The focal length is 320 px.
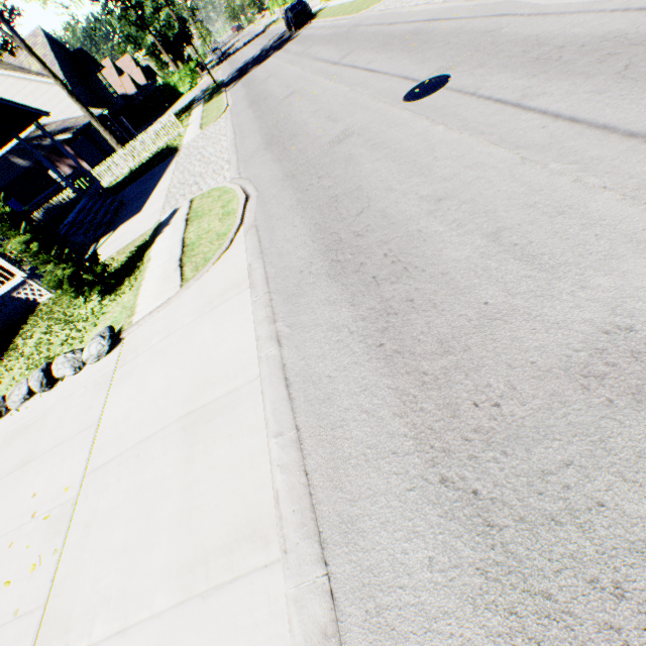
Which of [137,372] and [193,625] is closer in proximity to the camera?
[193,625]

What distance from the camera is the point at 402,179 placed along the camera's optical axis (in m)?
5.82

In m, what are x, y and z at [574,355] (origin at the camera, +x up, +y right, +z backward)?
(-0.29, 2.19, -2.81)

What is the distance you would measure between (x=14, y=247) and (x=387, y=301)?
8893 mm

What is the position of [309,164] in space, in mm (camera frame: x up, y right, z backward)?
(4091, -351, -8312)

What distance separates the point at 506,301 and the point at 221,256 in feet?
19.3

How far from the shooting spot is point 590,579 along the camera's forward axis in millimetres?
2008

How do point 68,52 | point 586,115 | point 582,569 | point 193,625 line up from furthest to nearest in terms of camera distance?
point 68,52
point 586,115
point 193,625
point 582,569

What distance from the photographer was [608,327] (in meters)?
2.83

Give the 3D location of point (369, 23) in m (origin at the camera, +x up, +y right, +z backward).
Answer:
(14.35, 2.25, -15.49)

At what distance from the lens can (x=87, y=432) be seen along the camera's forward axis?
18.3ft

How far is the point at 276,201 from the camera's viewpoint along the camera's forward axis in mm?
7816

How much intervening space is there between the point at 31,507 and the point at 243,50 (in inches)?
2174

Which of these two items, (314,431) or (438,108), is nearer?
(314,431)

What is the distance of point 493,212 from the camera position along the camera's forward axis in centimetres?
429

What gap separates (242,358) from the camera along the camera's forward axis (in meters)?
4.81

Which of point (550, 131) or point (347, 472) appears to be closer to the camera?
point (347, 472)

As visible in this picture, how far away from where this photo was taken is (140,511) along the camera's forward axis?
12.9 feet

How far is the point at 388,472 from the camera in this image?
9.61ft

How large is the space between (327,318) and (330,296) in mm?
419

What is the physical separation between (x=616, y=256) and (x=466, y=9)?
449 inches

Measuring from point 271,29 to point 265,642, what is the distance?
5980 centimetres

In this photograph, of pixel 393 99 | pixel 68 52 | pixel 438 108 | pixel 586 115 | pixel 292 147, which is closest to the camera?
pixel 586 115
